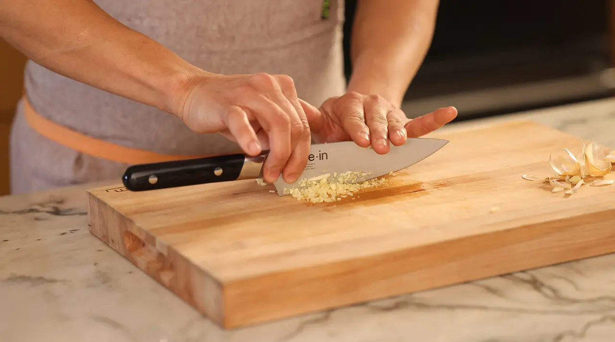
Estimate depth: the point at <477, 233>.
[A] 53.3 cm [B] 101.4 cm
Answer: B
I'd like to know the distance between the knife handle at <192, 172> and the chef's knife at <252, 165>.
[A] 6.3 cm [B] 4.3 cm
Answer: A
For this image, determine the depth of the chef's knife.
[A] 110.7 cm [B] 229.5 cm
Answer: A
